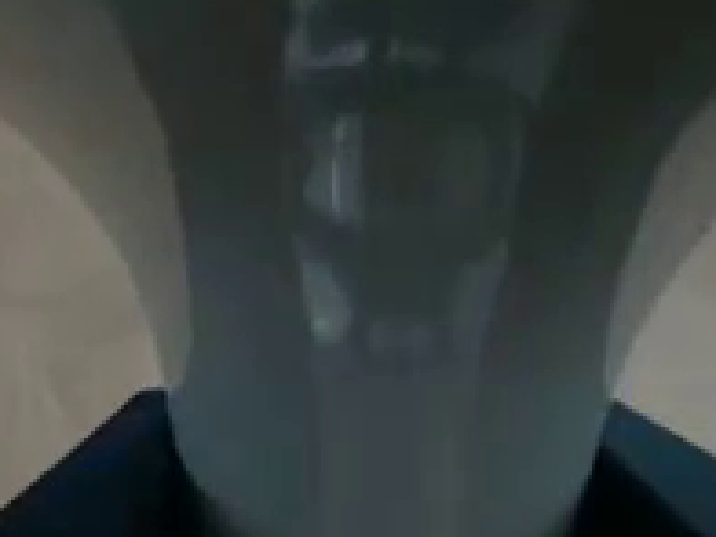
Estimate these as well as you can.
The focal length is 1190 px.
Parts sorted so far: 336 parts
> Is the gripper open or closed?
It's not clear from this view
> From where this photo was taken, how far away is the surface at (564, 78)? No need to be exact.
The depth is 2in.
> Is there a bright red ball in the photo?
No, there is no bright red ball in the photo.
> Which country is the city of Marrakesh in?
Marrakesh is in Morocco.
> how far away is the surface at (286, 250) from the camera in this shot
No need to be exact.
About 3in.
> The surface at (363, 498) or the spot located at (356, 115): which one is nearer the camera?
Closer: the spot located at (356, 115)
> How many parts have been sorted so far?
336 parts
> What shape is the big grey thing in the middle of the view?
It is narrower in the middle with curved sides that flare out towards the top.
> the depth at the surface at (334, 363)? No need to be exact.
That's 3in.
